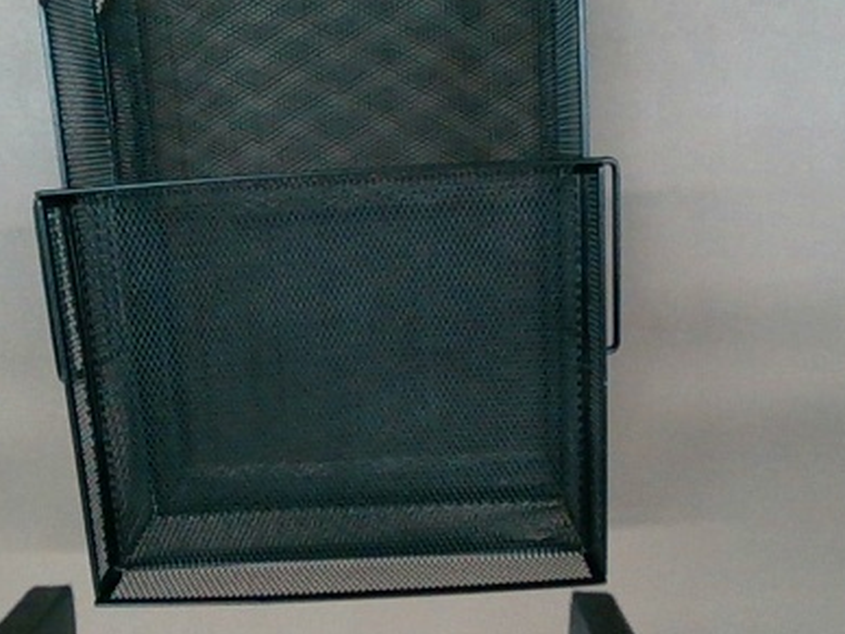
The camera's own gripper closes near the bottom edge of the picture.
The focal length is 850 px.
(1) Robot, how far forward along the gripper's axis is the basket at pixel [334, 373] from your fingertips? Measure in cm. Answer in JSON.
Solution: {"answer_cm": 36.5}
